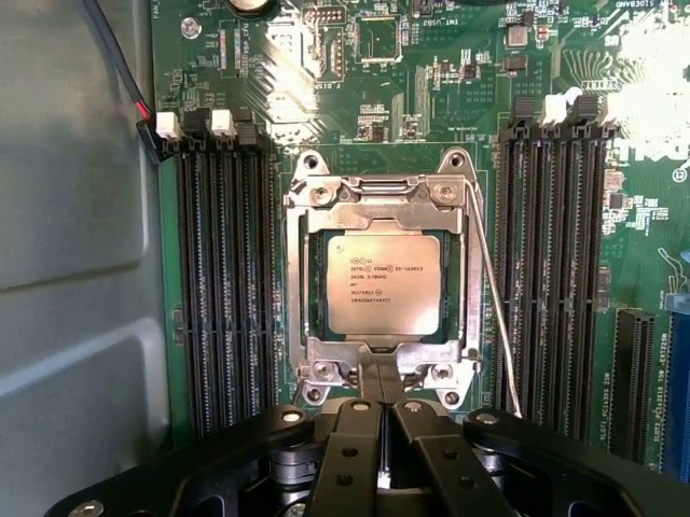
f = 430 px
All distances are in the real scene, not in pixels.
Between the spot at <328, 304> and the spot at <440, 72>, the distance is 9.7 cm.
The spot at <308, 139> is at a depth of 16.5 cm.
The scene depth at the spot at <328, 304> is 16.3 cm.
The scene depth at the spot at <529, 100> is 13.9 cm.
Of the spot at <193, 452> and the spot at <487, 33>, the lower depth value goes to the spot at <193, 452>.
